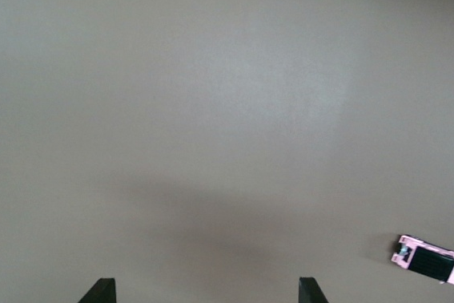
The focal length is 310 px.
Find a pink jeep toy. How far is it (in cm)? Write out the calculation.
Position in the image: (434, 260)
Endpoints: (427, 275), (438, 247)
Apparent size = √((438 - 427)² + (275 - 247)²) = 30 px
Actual size ≈ 5.1 cm
Depth = focal length · actual size / apparent size = 310 · 5.1 / 30 = 52.7 cm
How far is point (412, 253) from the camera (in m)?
0.514
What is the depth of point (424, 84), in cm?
50.3
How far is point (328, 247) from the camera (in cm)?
54.5
